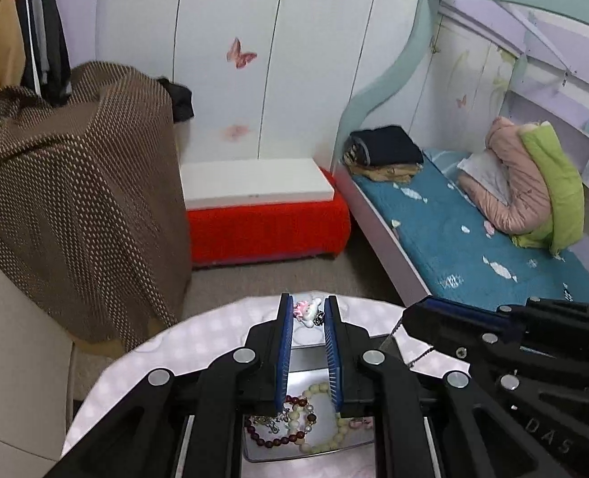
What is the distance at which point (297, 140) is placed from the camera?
1.246m

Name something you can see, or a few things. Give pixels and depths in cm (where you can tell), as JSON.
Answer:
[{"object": "thin chain", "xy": [415, 361]}, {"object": "teal cover", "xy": [488, 241], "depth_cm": 93.3}, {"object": "brown dotted cloth-covered box", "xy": [78, 196], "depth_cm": 37.5}, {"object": "red bench", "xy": [262, 224], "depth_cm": 107.7}, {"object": "cream bead bracelet", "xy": [323, 439]}, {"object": "dark red bead bracelet", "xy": [278, 440]}]

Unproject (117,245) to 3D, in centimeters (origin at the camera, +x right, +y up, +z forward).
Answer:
(-34.7, -1.4, 46.4)

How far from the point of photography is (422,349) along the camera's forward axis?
29.0cm

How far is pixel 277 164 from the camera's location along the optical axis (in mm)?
1227

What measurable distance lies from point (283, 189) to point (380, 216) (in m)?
0.387

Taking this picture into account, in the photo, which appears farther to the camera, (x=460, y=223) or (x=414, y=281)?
(x=460, y=223)

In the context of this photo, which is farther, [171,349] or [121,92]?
[121,92]

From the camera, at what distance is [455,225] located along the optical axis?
980mm

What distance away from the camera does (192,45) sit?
2.732ft

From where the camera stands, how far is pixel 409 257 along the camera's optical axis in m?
0.850

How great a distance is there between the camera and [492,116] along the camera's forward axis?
133.2cm

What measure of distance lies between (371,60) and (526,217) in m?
0.968

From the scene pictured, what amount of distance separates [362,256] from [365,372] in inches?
52.93

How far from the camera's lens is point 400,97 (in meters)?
1.175

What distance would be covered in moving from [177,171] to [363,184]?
2.413 ft

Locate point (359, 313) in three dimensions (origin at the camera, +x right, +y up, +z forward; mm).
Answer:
(78, -91, 325)

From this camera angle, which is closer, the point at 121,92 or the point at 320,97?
the point at 121,92
